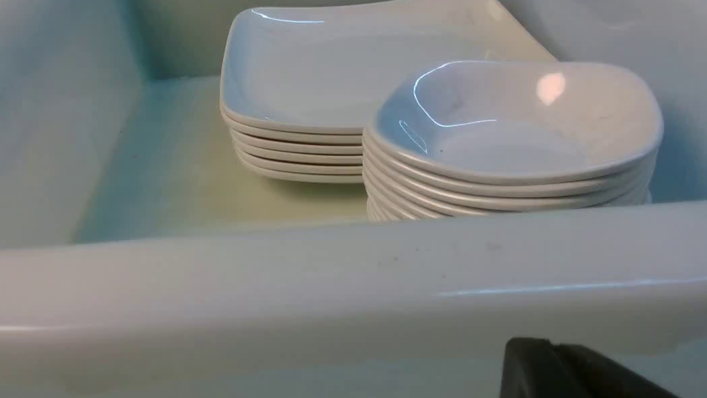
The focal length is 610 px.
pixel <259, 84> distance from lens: 0.43 m
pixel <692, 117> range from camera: 0.31 m
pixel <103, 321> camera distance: 0.12 m
